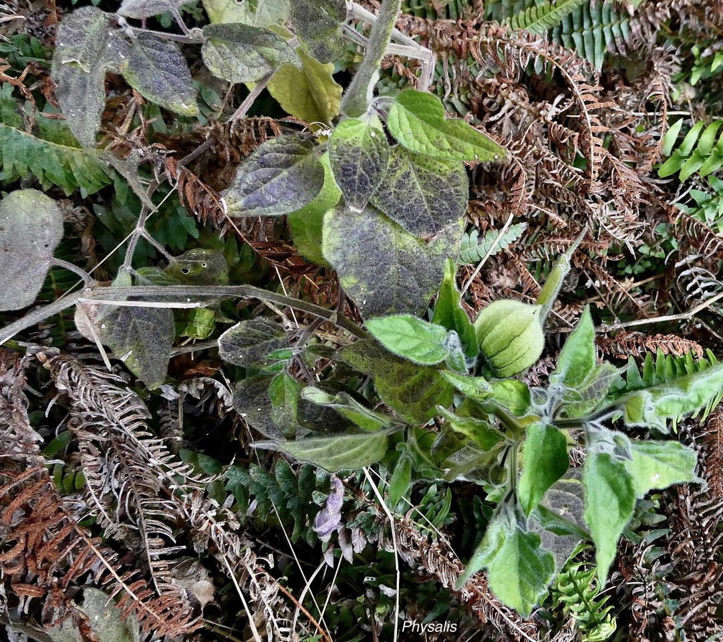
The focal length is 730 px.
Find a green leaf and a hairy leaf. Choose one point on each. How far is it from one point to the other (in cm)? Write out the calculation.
Green leaf: pixel (82, 70), depth ≈ 29.4 cm
Hairy leaf: pixel (385, 261), depth ≈ 30.5 cm
Difference in the image plane ≈ 14.5 cm
Depth difference = 30.5 - 29.4 = 1.1 cm
Total distance = √(difference in the image plane² + depth difference²) = √(14.5² + 1.1²) = 14.5 cm
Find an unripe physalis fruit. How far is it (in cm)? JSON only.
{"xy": [510, 336], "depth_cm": 28.4}
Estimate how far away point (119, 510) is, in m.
0.362
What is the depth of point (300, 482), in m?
0.385
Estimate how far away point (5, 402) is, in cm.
34.2
